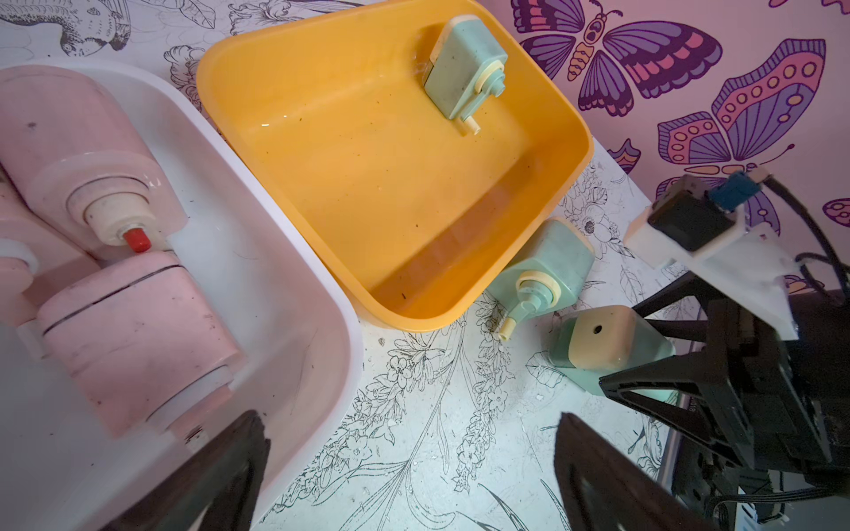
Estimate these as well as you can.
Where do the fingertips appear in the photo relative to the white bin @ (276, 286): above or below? below
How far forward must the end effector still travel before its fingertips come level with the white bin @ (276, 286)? 13.1 cm
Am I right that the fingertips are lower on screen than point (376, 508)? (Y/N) N
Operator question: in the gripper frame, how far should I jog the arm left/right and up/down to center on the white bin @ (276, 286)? 10.1 cm to the left / 3.0 cm down
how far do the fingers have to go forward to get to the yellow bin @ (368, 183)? 22.8 cm
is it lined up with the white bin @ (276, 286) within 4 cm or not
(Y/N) N
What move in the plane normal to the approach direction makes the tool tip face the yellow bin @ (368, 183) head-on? 4.2 cm to the left / 1.9 cm up
